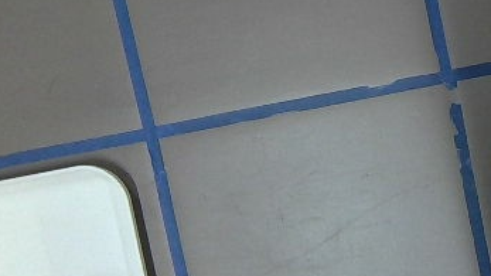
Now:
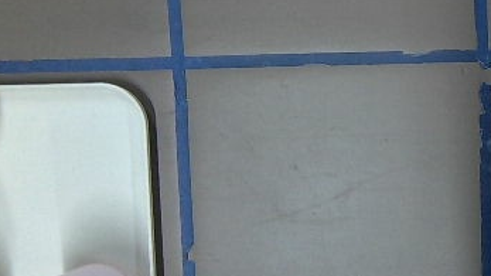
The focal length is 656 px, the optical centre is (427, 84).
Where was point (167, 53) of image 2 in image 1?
[138, 125]
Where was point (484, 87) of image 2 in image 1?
[454, 107]
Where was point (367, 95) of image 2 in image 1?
[340, 134]
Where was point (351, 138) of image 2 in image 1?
[332, 179]
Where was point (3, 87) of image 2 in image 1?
out of view
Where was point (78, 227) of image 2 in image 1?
out of view
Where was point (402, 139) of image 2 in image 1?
[382, 172]
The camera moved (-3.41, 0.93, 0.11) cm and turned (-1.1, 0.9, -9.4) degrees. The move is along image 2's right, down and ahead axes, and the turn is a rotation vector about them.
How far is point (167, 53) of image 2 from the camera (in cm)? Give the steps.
Same point in image 1: (138, 125)
Lens distortion: small
Without the rotation = (138, 125) rotated by (1.1, -0.9, 9.4) degrees = (124, 64)
Parallax in x = 124 - 167 = -43 px
Pixels from centre = 124 - 427 = -303 px
Depth = (focal length * move right - pixels from centre * move ahead) / parallax = (656 * (-3.41) - (-303) * 0.11) / (-43) = (-2236.96 - (-33.33)) / (-43) = -2203.63 / (-43) = 51.2 cm
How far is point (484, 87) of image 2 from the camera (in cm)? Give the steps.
Same point in image 1: (454, 107)
Lens distortion: small
Without the rotation = (454, 107) rotated by (1.1, -0.9, 9.4) degrees = (441, 98)
Parallax in x = 441 - 484 = -43 px
Pixels from centre = 441 - 427 = 14 px
Depth = (focal length * move right - pixels from centre * move ahead) / parallax = (656 * (-3.41) - 14 * 0.11) / (-43) = (-2236.96 - 1.54) / (-43) = -2238.5 / (-43) = 52.1 cm
